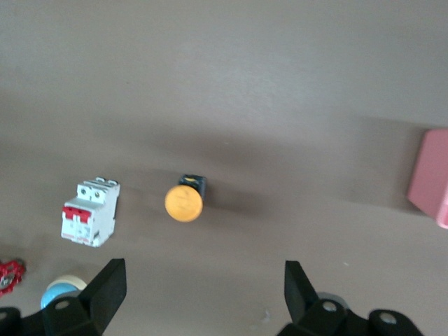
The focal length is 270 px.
The TCP reaches the pink box located at [432, 178] after a tool-frame translation of 24.9 centimetres right, 3.2 centimetres up and 14.5 centimetres forward.
